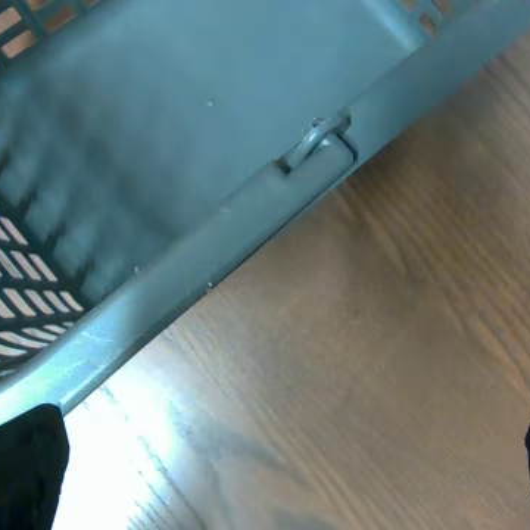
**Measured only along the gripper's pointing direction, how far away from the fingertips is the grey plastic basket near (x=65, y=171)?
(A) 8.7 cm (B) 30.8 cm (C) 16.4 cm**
B

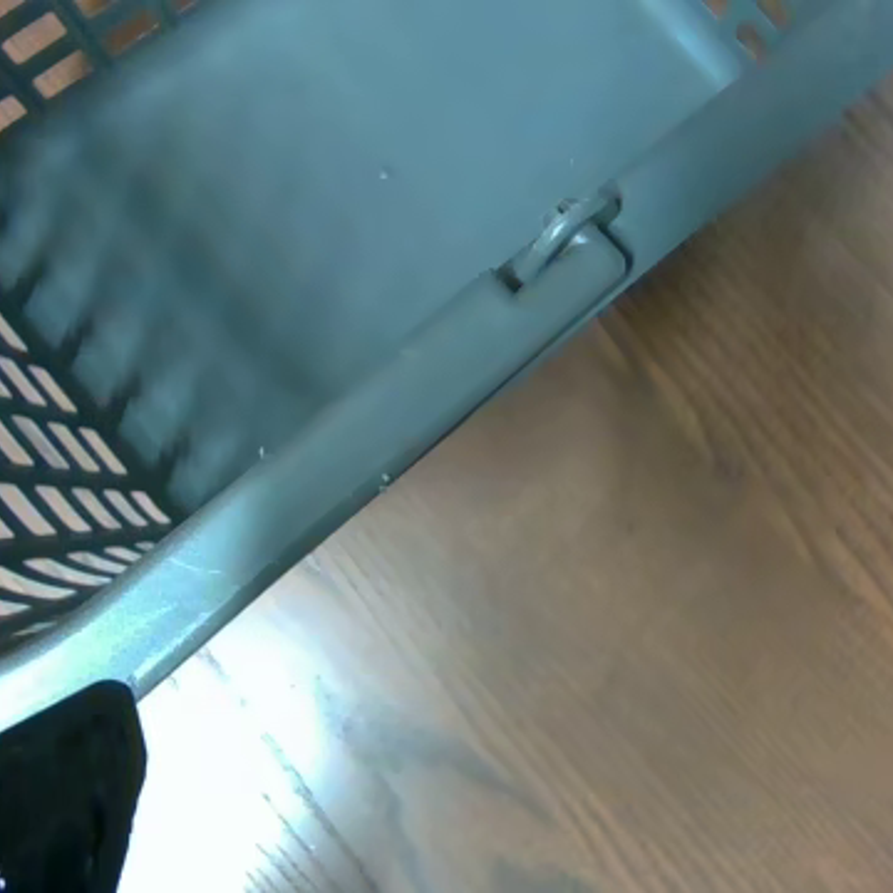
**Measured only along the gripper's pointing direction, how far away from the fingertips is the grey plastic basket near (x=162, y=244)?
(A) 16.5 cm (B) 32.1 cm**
B

